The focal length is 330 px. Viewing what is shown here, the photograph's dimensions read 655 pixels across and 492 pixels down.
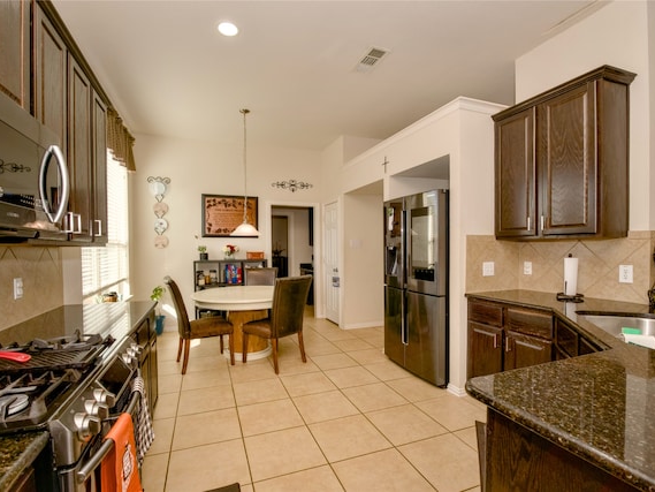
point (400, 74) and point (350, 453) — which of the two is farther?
point (400, 74)

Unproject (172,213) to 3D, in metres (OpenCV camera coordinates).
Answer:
(-2.37, -0.49, 4.93)

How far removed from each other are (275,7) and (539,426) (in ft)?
8.93

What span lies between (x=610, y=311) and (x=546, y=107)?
1.49 meters

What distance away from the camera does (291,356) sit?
3776mm

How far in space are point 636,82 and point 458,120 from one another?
1093mm

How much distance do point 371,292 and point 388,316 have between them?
5.15 feet

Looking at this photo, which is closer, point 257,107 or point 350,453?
point 350,453

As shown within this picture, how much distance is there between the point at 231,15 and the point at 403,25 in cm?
128

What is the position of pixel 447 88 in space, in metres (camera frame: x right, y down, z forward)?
(1.28, -1.70, 3.55)

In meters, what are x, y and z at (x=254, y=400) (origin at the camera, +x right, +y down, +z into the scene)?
(-0.61, 1.29, 2.72)

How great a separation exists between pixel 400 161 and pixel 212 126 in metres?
2.64

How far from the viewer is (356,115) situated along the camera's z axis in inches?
168

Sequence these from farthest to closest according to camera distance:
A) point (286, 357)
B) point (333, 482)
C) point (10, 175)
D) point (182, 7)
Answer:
point (286, 357), point (182, 7), point (333, 482), point (10, 175)

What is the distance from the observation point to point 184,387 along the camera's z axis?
296 centimetres

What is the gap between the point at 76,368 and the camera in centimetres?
110

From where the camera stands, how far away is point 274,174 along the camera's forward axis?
5519mm

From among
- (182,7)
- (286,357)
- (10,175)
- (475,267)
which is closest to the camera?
(10,175)

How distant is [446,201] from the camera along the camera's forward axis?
292 cm

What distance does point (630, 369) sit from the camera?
41.5 inches

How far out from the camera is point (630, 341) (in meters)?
1.58

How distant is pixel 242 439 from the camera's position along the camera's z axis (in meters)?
2.18
